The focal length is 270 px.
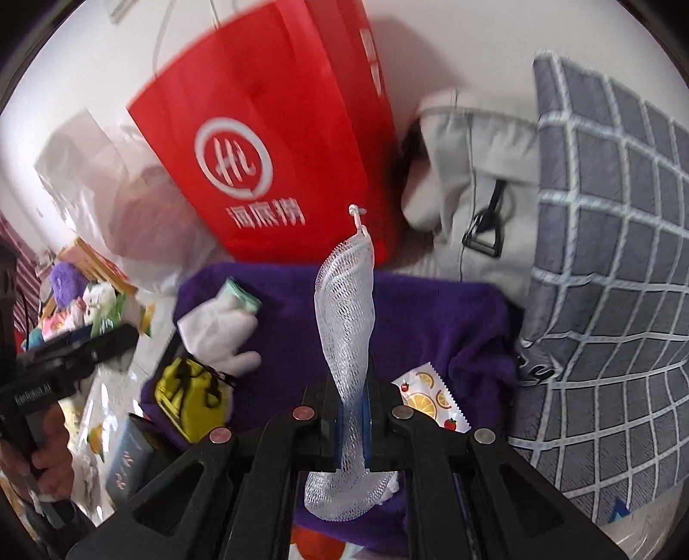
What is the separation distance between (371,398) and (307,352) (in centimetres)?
16.5

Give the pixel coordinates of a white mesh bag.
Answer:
(345,328)

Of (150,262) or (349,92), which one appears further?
(150,262)

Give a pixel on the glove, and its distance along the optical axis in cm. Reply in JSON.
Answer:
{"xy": [220, 332], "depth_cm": 24.3}

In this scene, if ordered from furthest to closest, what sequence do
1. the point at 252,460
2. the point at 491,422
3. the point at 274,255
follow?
1. the point at 274,255
2. the point at 491,422
3. the point at 252,460

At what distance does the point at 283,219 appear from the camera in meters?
0.241

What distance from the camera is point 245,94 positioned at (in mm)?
140

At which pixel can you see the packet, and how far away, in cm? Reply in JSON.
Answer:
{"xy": [431, 401], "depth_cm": 17.6}

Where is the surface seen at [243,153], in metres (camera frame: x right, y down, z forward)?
(-0.089, -0.116, 0.186)

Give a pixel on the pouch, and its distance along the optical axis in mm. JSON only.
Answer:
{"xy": [190, 396], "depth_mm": 188}

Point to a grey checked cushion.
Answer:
[603,259]

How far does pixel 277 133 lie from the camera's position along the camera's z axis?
0.166m

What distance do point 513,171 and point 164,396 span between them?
0.375m

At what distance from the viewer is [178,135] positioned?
0.584ft

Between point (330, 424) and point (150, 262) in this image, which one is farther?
point (150, 262)

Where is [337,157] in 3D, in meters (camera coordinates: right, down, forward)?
(-0.010, -0.099, 0.177)

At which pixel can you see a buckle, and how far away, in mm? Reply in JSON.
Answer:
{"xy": [491, 221], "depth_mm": 174}

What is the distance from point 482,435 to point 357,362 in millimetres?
56

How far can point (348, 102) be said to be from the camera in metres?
0.145

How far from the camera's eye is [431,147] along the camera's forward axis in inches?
6.53

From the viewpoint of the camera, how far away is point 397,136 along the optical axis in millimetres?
237

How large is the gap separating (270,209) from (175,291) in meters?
0.224

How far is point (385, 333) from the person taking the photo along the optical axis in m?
0.230
